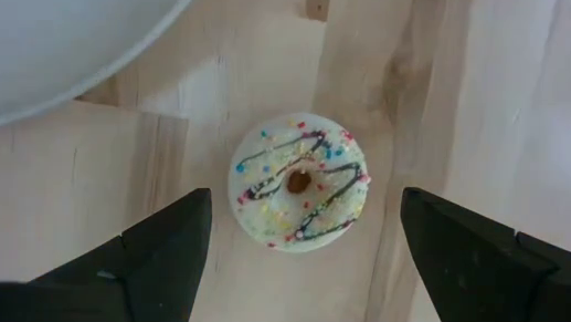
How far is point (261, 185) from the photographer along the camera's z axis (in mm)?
118

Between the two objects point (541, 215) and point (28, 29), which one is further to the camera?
point (541, 215)

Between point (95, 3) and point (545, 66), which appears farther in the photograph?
point (545, 66)

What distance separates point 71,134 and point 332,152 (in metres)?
0.095

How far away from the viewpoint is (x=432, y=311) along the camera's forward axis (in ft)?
0.501

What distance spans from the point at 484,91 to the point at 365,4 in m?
0.058

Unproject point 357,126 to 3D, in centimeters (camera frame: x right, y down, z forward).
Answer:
(2.8, -1.3, 13.9)

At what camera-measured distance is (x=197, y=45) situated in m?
0.129

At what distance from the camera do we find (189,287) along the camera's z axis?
86 mm

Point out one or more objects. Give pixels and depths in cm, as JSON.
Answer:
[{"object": "beige round plate", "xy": [29, 39], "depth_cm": 11.4}]

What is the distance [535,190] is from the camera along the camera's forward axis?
149mm

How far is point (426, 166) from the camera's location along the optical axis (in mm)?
143

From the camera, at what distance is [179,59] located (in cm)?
12.9

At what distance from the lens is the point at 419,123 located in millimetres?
141

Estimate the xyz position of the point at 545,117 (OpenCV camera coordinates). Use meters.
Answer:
(0.105, -0.018, 0.145)

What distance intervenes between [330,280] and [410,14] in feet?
0.355

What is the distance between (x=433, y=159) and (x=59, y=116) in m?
0.143
